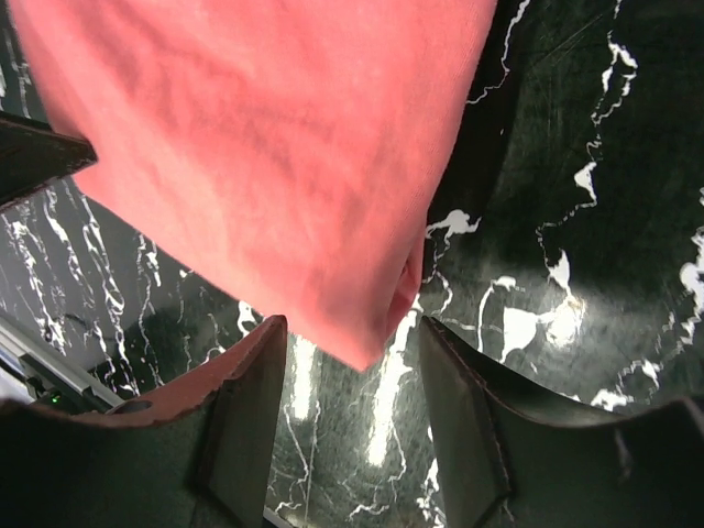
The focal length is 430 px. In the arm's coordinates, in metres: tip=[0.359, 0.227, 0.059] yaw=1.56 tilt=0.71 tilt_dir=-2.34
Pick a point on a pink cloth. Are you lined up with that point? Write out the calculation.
Pink cloth: at (272, 136)
Going straight down, the gripper lands at: (373, 306)
Gap right in the image: about -0.049 m
Gap up in the image: about 0.058 m
Image right, in the arm's axes = (cos(yaw), sin(yaw)) = (cos(1.56), sin(1.56)) = (0.011, 1.000)
Image up, in the arm's axes = (-sin(yaw), cos(yaw)) = (-1.000, 0.011)
Move = gap right * image right + gap up * image up = -0.049 * (0.011, 1.000) + 0.058 * (-1.000, 0.011) = (-0.059, -0.048) m
Goal = tip + move = (0.359, 0.227) + (-0.059, -0.048) = (0.300, 0.179) m
Length of the move = sqrt((-0.059)^2 + (-0.048)^2) = 0.076 m
Lined up (within 0.02 m)? 0.076 >= 0.02, so no
